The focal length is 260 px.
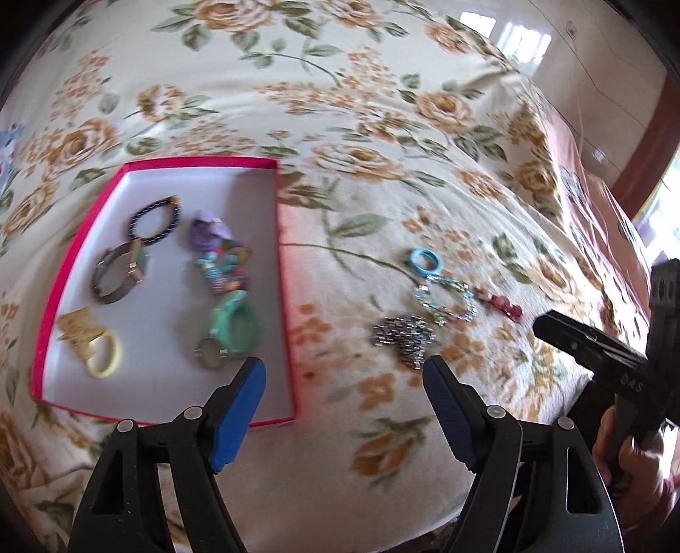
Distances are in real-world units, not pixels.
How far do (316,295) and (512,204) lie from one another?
1.571ft

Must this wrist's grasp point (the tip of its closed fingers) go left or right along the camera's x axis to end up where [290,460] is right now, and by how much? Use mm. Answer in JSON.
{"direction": "left", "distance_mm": 35}

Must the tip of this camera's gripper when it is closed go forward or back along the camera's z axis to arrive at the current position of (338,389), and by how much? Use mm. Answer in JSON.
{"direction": "forward", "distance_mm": 44}

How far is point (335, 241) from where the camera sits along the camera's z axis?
26.6 centimetres

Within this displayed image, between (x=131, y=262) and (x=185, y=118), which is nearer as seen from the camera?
(x=131, y=262)

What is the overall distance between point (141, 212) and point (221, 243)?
116 millimetres

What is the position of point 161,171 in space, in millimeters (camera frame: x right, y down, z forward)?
(-230, -150, 243)

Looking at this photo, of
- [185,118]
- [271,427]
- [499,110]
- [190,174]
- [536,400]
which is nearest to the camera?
[271,427]

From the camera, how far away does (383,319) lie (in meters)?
0.217

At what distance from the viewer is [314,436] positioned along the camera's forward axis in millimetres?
152

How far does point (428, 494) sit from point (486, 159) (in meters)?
0.736

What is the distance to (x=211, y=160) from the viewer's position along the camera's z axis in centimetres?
25.9

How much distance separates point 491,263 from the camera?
0.994 ft

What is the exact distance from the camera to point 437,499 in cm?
13.5

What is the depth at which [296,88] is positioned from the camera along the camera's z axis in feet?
1.387

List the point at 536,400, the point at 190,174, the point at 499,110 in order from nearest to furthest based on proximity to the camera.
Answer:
the point at 536,400 < the point at 190,174 < the point at 499,110

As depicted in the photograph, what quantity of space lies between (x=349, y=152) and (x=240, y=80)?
288 millimetres

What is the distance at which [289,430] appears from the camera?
0.498ft

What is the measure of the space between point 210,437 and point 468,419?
78mm

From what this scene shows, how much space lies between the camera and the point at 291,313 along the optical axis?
20.4 cm

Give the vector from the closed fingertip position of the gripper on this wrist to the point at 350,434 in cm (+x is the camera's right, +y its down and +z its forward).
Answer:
(0.4, 6.0, 2.5)

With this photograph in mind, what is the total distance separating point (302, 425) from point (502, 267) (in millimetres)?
307

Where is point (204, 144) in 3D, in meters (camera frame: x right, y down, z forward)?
(-0.224, -0.235, 0.327)

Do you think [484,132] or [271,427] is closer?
[271,427]

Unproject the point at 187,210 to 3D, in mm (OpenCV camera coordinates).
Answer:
(-168, -87, 235)

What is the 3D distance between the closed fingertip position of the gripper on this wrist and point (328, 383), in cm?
5.5

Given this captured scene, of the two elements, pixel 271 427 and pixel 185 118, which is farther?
pixel 185 118
